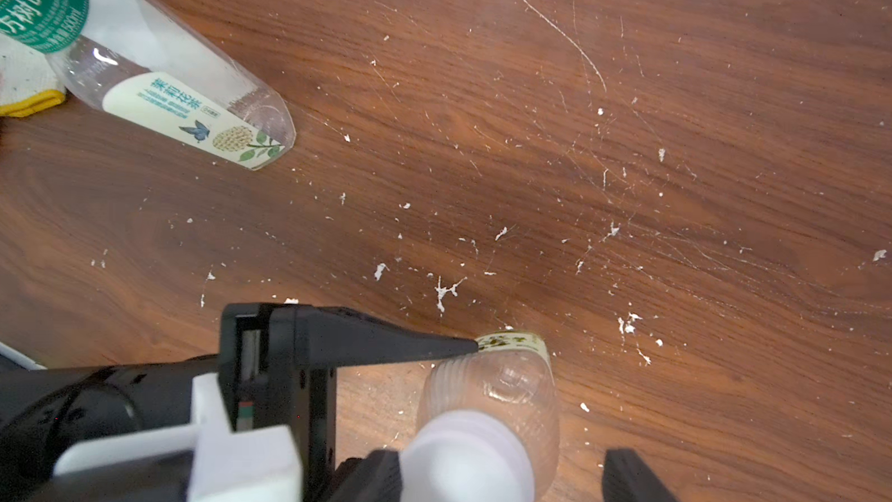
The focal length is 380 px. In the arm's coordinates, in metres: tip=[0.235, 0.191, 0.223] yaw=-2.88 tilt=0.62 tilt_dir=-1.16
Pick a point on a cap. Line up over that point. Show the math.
Cap: pixel (466, 500)
Spot straight below the gripper: (514, 367)
Error right in the image ≈ -0.005 m
Error up in the image ≈ -0.008 m
Image right, in the arm's axes = (cos(yaw), sin(yaw)) = (cos(-2.88), sin(-2.88)) = (-0.966, -0.259)
Image up, in the arm's axes = (-sin(yaw), cos(yaw)) = (0.259, -0.966)
Move = error right × image right + error up × image up = -0.005 × (-0.966, -0.259) + (-0.008) × (0.259, -0.966) = (0.003, 0.009) m
Goal = tip + move = (0.235, 0.191) + (0.003, 0.009) = (0.238, 0.200) m
Distance to move = √(0.003² + 0.009²) = 0.009 m
Lined up before the move (within 0.02 m)? 0.009 < 0.02, so yes
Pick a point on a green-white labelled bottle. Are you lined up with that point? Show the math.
Green-white labelled bottle: pixel (161, 90)
Spot straight below the gripper: (514, 367)
Error right in the image ≈ -0.213 m
Error up in the image ≈ 0.162 m
Image right, in the arm's axes = (cos(yaw), sin(yaw)) = (cos(-2.88), sin(-2.88)) = (-0.966, -0.259)
Image up, in the arm's axes = (-sin(yaw), cos(yaw)) = (0.259, -0.966)
Move = error right × image right + error up × image up = -0.213 × (-0.966, -0.259) + 0.162 × (0.259, -0.966) = (0.248, -0.101) m
Goal = tip + move = (0.235, 0.191) + (0.248, -0.101) = (0.483, 0.090) m
Distance to move = √(0.248² + (-0.101)²) = 0.268 m
Lined up (within 0.02 m)? 0.268 ≥ 0.02, so no
